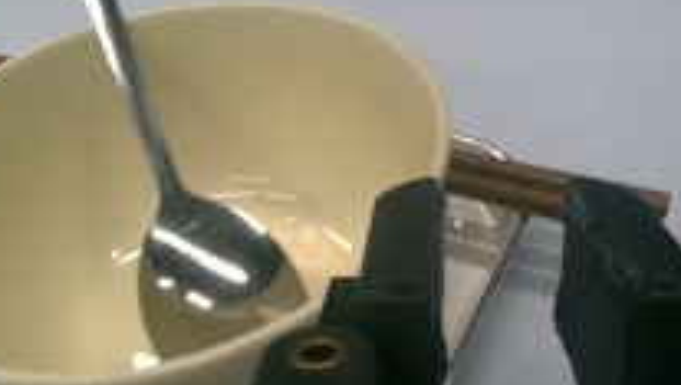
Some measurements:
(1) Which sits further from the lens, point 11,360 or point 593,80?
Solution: point 593,80
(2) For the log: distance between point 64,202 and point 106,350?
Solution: approx. 4.1 cm
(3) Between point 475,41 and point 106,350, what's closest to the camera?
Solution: point 106,350
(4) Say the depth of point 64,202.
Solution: approx. 20.3 cm
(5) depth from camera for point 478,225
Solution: approx. 22.1 cm
